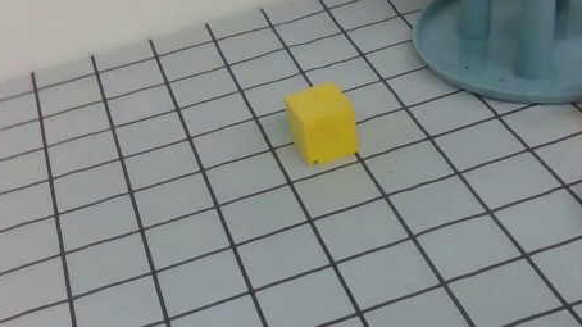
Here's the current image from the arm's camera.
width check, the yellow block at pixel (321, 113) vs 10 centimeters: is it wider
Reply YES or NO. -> NO.
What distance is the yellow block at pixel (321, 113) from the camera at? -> 47.6 centimeters.
